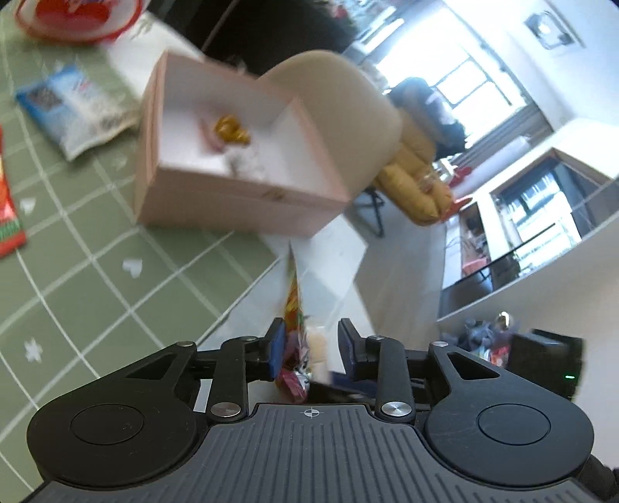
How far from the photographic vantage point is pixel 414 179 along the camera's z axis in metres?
1.913

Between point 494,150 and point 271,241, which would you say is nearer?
point 271,241

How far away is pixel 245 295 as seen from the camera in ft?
0.782

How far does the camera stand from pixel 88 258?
161mm

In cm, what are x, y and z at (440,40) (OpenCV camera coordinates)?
(206.8, -339.7, 328.5)

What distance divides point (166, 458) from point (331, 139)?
27.51 inches

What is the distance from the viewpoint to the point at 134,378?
6.4 cm

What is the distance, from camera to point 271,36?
5.326 ft

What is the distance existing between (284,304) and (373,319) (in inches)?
58.30

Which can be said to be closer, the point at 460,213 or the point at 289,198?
the point at 289,198

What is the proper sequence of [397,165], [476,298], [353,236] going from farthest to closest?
[476,298]
[397,165]
[353,236]

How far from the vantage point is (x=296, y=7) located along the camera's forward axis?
1437 mm

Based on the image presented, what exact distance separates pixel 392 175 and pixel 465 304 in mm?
1207

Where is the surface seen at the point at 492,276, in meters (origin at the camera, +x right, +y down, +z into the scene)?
(1.505, 0.181, 2.043)

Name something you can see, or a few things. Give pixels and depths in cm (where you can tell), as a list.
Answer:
- red packet (8, 217)
- green checked tablecloth (97, 279): 15.9 cm
- open pink box (232, 205): 22.7 cm

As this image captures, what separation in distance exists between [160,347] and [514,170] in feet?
13.587

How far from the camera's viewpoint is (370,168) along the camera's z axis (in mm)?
655

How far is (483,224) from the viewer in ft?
9.329
